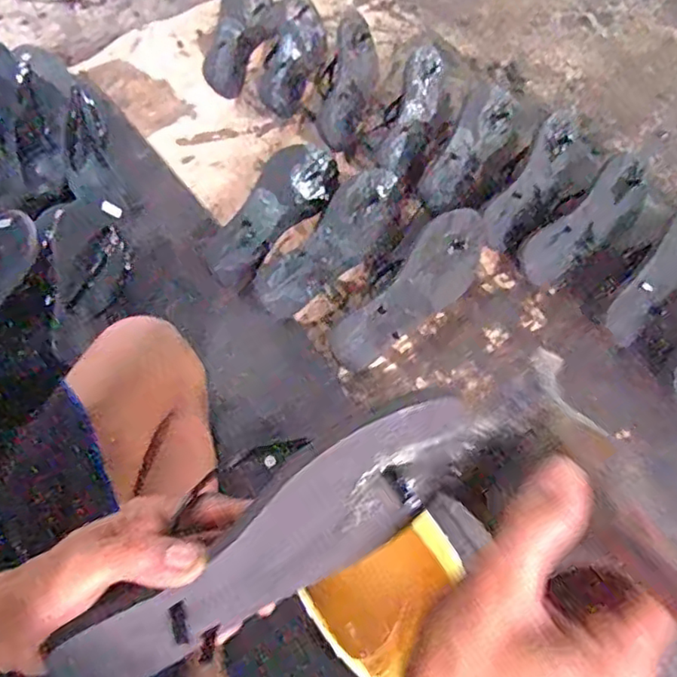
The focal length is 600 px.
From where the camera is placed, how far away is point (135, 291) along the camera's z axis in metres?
0.715

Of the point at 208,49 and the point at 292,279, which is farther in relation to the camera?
the point at 208,49

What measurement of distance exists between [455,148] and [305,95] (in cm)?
25.5

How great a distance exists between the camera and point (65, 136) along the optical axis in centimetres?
82.0

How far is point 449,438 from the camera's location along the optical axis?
0.304 meters

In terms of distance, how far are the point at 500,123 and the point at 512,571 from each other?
2.412 ft

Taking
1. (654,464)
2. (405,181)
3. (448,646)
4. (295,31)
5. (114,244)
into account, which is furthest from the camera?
(295,31)

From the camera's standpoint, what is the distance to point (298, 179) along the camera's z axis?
807mm

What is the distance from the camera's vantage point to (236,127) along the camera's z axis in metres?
0.907

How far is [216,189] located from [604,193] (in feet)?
1.725

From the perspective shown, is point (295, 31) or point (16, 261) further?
point (295, 31)

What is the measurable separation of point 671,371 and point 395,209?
0.386m

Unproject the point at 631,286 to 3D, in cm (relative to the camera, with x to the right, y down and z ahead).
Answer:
(33.7, -5.9, 69.4)

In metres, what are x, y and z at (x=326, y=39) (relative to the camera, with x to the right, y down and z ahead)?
(-0.020, -0.477, 0.963)

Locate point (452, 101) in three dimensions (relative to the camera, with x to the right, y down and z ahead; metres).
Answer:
(0.181, -0.376, 0.958)

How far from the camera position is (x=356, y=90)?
2.961 feet

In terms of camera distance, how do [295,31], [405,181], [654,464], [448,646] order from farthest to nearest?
[295,31]
[405,181]
[654,464]
[448,646]

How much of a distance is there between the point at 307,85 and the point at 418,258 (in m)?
0.375

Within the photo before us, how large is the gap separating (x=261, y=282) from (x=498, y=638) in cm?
53.3

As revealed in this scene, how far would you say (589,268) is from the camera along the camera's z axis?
74.4 centimetres

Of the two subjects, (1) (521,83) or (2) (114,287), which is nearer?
(2) (114,287)

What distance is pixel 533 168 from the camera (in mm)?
793

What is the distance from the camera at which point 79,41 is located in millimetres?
1040
